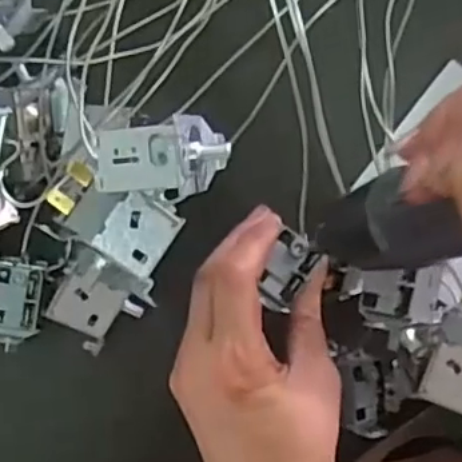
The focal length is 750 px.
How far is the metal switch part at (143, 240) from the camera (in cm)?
31.4
